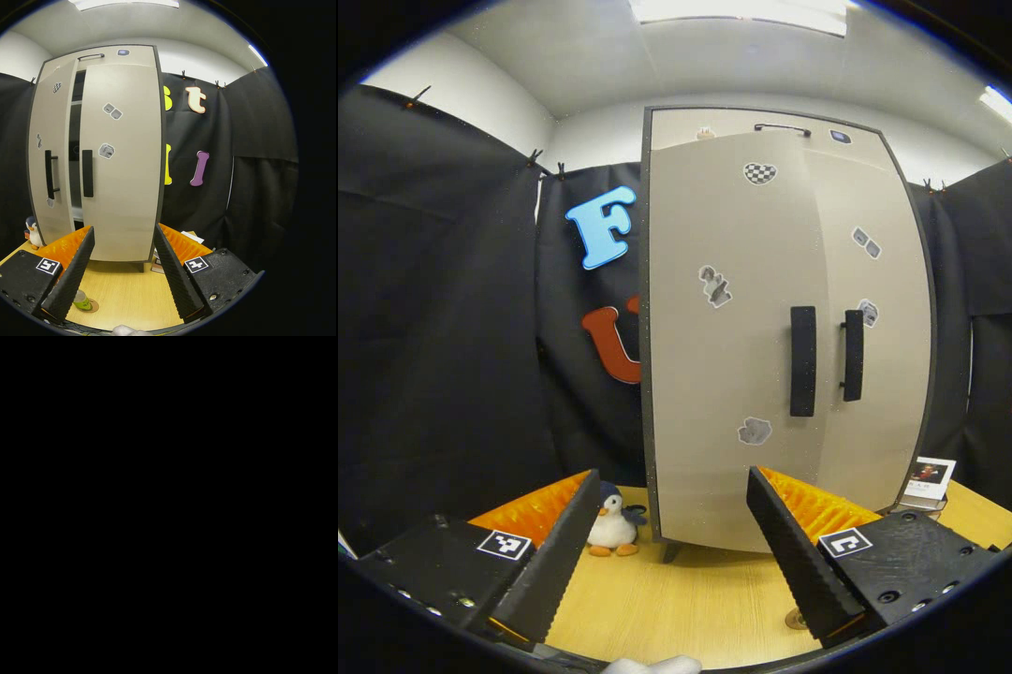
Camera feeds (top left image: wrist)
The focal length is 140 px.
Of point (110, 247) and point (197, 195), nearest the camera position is point (110, 247).
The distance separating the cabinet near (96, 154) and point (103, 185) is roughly 4 in.
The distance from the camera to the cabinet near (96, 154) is 14 in.
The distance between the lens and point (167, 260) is 4 in.
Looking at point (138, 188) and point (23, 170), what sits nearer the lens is point (138, 188).
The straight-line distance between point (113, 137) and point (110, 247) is 17 in.
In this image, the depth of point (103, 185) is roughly 15 in.
